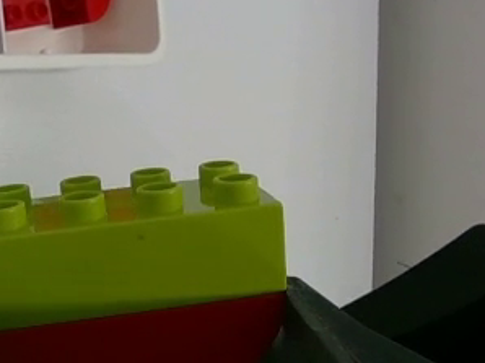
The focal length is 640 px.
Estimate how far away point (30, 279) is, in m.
0.123
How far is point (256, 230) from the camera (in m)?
0.125
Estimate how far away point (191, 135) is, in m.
0.463
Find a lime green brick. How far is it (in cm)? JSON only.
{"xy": [88, 251], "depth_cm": 12.2}
